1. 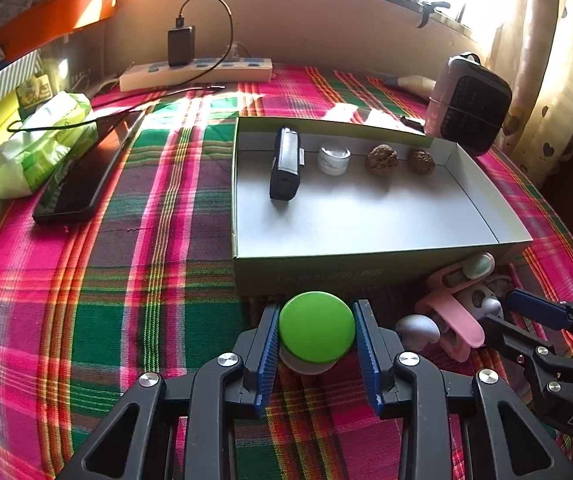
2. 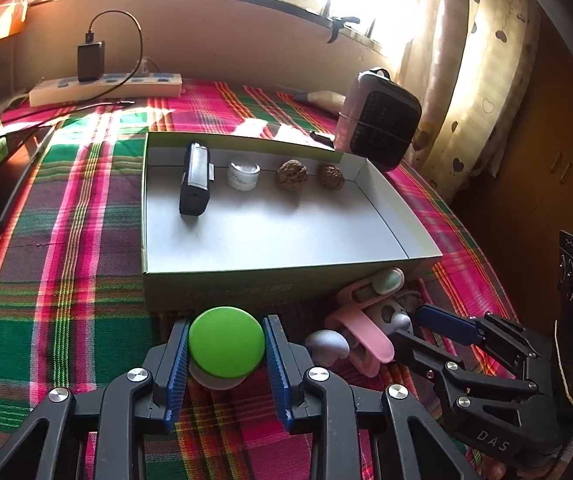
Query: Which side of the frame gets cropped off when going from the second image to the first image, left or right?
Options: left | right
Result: right
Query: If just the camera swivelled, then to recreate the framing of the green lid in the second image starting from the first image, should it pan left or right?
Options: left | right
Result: right
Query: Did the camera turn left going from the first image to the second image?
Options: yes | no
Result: no
